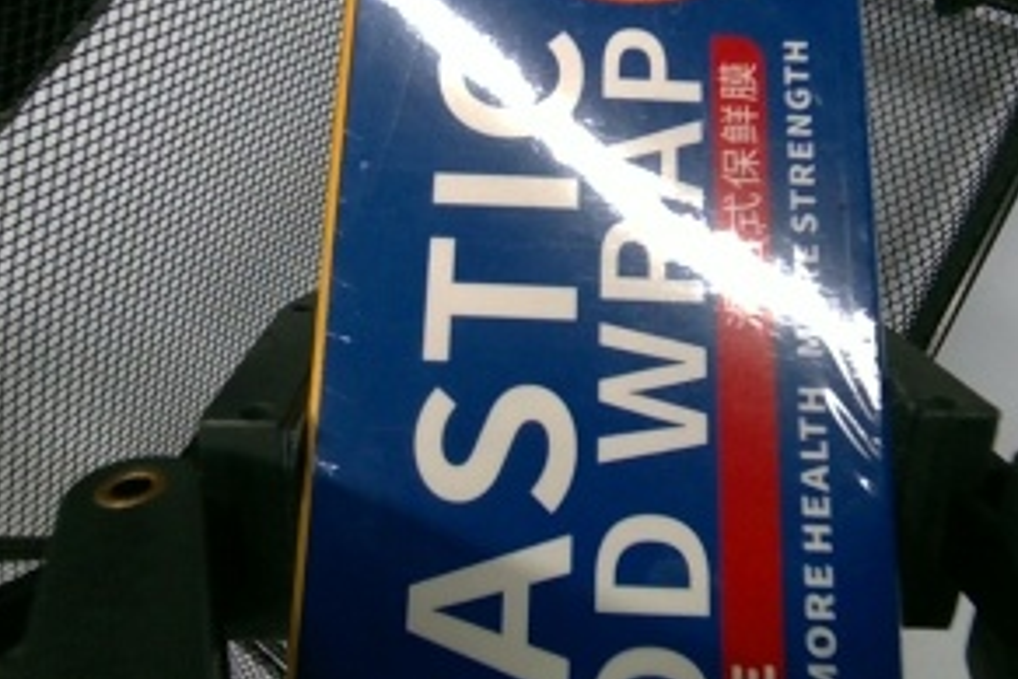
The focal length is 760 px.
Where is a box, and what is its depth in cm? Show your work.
Location: (599, 320)
Edges: (320, 283), (876, 283)
Apparent size = 876 - 320 = 556 px
Physical size ≈ 5.2 cm
Depth = focal length · physical size / apparent size = 760 · 5.2 / 556 = 7.1 cm
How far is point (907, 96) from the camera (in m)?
0.246
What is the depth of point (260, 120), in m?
0.309
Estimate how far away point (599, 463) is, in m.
0.066
